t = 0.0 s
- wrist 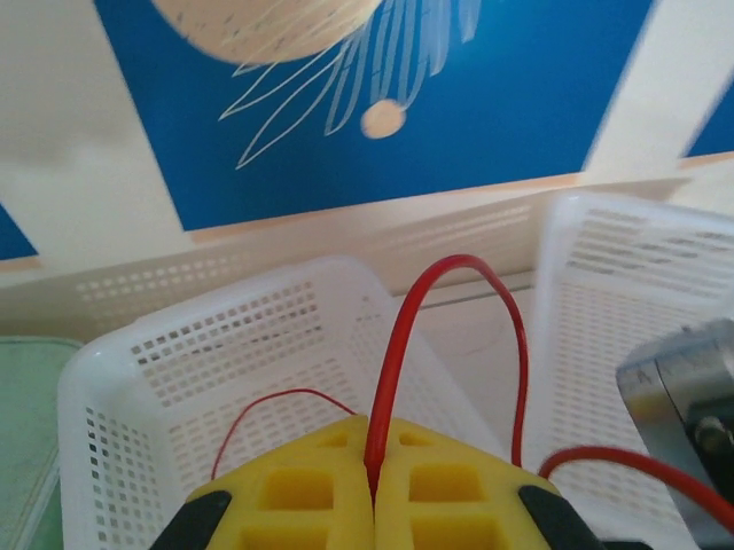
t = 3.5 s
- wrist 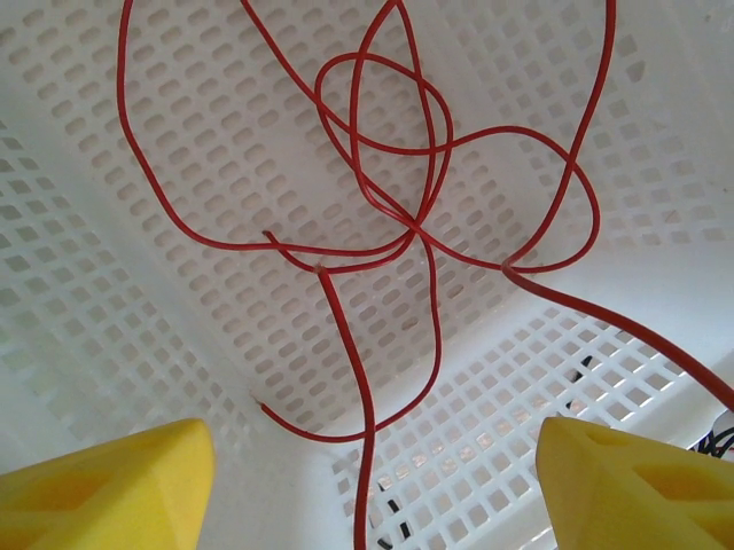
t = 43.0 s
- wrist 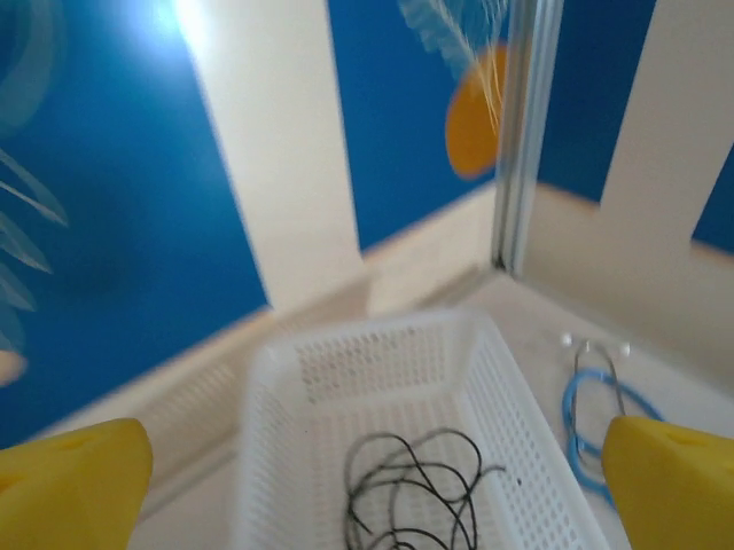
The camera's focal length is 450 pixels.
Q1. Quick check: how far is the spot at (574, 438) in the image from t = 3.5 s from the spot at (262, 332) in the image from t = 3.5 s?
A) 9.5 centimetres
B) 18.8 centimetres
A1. B) 18.8 centimetres

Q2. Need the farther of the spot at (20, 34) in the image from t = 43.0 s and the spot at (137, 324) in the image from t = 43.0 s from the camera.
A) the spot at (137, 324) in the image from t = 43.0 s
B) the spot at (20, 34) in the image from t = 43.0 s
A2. A) the spot at (137, 324) in the image from t = 43.0 s

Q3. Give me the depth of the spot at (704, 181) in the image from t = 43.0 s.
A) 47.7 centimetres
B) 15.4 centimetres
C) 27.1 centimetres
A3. A) 47.7 centimetres

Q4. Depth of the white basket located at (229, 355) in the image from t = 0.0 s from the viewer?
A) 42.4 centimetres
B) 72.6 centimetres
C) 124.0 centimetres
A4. A) 42.4 centimetres

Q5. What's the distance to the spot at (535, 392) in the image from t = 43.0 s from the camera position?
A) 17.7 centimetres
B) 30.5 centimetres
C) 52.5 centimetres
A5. C) 52.5 centimetres

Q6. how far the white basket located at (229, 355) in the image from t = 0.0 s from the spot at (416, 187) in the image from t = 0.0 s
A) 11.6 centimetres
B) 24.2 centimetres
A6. B) 24.2 centimetres

